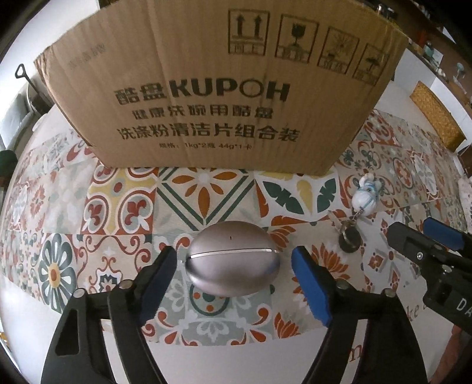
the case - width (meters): 0.061
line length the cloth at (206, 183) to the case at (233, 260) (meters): 0.078
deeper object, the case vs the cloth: cloth
